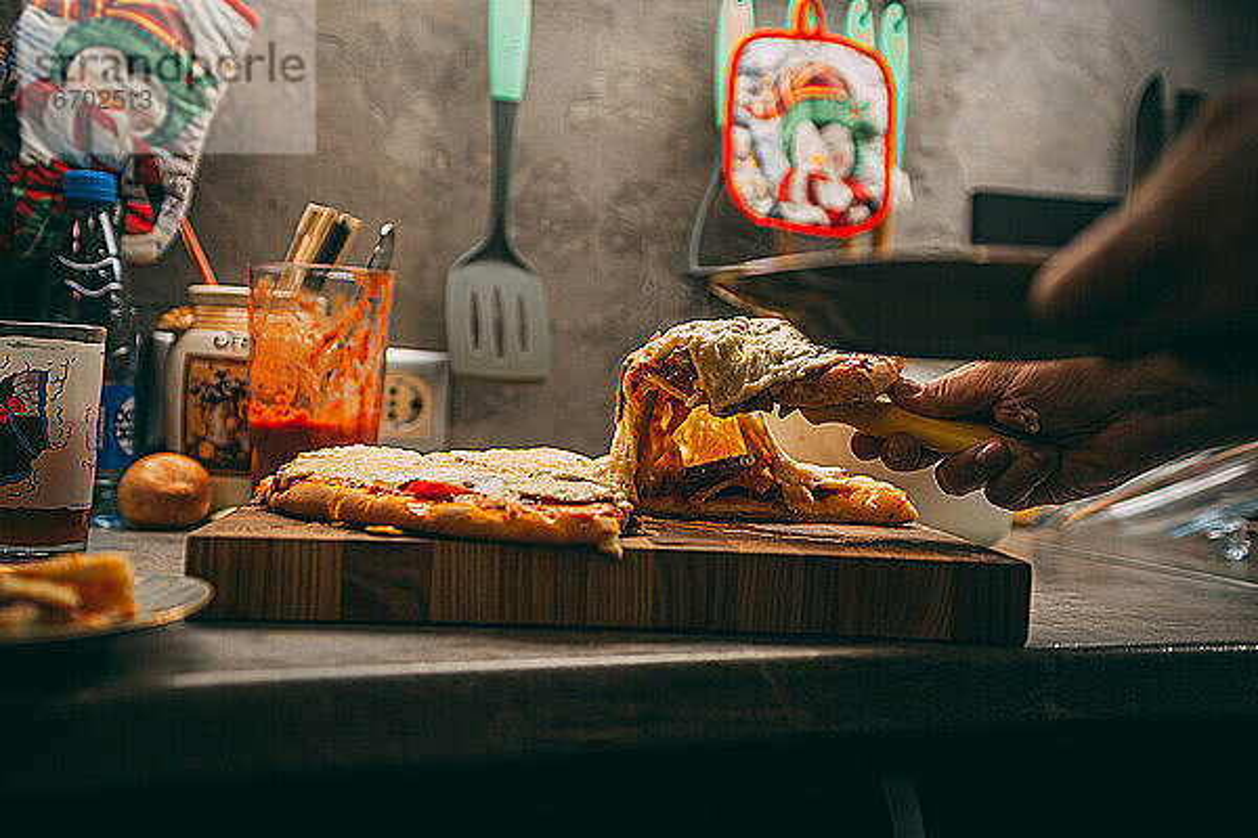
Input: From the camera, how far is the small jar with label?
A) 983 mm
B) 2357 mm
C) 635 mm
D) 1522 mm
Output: A)
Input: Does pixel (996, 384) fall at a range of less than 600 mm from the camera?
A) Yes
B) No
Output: B)
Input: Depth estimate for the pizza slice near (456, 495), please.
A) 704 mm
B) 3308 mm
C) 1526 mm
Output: A)
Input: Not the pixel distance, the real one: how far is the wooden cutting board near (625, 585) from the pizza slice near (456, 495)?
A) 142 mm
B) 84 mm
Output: B)
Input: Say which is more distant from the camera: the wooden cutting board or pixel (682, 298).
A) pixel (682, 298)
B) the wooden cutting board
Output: A)
